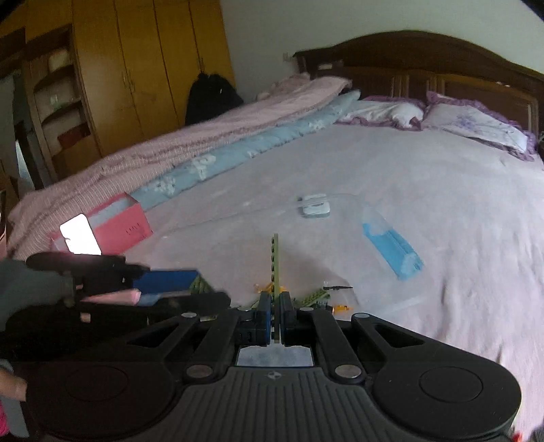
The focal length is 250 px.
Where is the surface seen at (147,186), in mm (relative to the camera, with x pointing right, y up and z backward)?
(-429, 174, -763)

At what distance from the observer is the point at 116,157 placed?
2.319ft

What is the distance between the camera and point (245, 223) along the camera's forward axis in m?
0.59

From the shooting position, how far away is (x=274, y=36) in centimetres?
184.4

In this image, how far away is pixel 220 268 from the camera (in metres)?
0.47

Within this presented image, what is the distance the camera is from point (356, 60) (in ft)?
5.00

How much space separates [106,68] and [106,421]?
2524mm

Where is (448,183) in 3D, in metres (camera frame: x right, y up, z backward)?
(0.520, 0.166, -0.619)

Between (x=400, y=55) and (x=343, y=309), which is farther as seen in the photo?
(x=400, y=55)

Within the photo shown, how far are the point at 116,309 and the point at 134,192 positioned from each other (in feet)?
2.44

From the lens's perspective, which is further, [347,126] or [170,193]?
[347,126]

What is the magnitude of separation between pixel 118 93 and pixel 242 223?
2.09 metres

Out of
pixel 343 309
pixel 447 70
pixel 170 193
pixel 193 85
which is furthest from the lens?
pixel 193 85

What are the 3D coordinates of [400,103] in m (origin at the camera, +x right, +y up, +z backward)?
(0.786, 0.850, -1.289)

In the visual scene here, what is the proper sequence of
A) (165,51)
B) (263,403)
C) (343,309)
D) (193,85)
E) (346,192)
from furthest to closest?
(193,85)
(165,51)
(346,192)
(343,309)
(263,403)

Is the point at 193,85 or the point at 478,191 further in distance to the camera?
the point at 193,85

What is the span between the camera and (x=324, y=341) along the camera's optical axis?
0.07 m

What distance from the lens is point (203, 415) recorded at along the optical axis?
0.04 meters

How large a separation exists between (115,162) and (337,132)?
1.03m

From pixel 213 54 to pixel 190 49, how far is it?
28.6cm

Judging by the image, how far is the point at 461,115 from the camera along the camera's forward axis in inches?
42.25

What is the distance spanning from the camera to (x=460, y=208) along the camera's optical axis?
507mm

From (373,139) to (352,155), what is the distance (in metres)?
0.26
